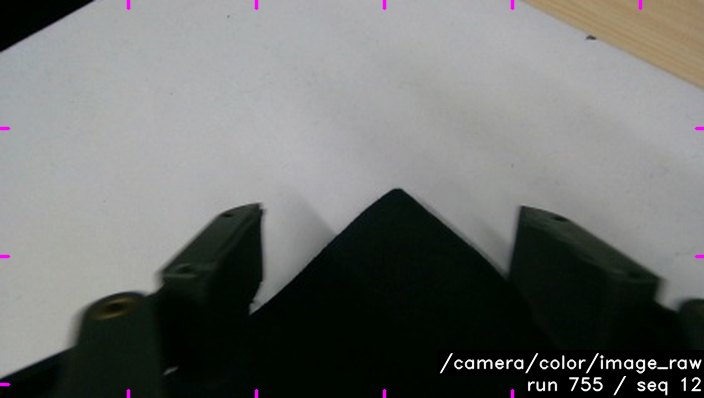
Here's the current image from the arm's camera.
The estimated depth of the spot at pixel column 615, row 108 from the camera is 12.3 centimetres.
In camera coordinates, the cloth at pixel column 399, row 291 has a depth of 10.4 centimetres.
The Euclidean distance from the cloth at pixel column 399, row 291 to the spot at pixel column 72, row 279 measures 11.0 centimetres.
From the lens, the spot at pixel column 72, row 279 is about 12.1 centimetres away.
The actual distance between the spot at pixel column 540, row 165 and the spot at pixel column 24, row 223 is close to 18.7 centimetres.
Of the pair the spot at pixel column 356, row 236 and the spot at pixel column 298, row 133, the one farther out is the spot at pixel column 298, row 133.
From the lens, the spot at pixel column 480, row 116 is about 12.9 centimetres away.
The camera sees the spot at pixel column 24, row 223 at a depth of 13.5 centimetres.
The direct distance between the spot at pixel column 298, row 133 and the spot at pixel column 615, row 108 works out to 11.2 centimetres.
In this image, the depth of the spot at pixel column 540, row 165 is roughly 11.7 centimetres.
